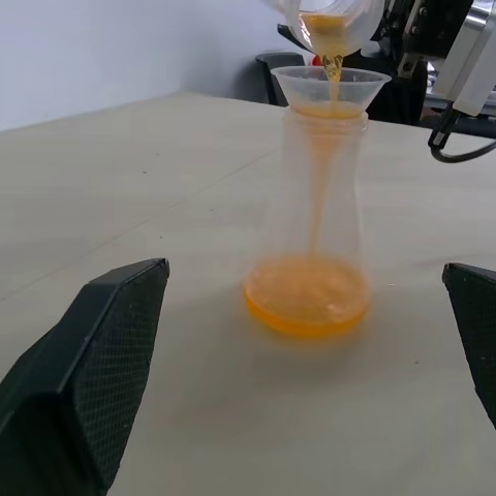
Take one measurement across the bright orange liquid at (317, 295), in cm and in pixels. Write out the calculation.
Physical size ≈ 8.1 cm
Endpoints: (245, 295), (367, 295)
Size in pixels = 367 − 245 = 122 px
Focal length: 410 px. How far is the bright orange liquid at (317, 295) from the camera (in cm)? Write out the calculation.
Distance = focal length × physical size / size in pixels = 410 × 8.1 / 122 = 27.2 cm
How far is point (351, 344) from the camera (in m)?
0.244
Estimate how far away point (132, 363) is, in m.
0.077
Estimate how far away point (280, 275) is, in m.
0.258
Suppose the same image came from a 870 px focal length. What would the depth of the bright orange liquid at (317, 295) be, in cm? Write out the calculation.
Distance = focal length × physical size / size in pixels = 870 × 8.1 / 122 = 57.8 cm
